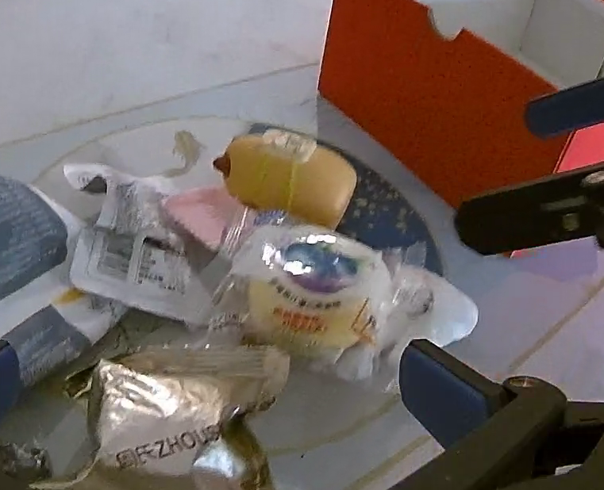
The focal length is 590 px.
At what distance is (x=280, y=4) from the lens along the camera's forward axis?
574 mm

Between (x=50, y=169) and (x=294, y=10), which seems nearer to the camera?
(x=50, y=169)

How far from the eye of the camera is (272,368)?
0.247m

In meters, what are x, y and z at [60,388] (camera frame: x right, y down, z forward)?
(-0.103, 0.064, 0.239)

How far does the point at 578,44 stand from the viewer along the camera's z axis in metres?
0.523

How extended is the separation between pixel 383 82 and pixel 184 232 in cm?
18.0

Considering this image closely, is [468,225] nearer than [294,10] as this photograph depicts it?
Yes

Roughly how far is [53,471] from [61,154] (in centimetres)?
21.6

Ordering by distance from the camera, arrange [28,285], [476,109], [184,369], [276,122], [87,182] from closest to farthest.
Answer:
1. [184,369]
2. [28,285]
3. [87,182]
4. [476,109]
5. [276,122]

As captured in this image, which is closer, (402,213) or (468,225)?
(468,225)

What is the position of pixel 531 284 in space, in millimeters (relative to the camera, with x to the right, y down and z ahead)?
(140, 25, 340)

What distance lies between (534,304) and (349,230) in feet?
0.391

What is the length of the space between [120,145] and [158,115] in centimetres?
4.4

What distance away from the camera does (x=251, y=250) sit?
10.25 inches

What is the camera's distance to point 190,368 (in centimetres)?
21.8

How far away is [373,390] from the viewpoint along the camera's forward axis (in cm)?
27.0

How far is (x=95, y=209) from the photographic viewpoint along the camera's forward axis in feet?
1.058

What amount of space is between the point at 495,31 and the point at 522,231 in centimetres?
45.0

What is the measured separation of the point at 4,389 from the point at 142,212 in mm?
175

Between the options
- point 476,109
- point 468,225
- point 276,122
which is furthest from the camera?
point 276,122

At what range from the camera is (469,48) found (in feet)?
1.057

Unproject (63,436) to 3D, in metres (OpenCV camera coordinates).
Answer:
(-0.097, 0.082, 0.224)

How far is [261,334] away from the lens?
257mm
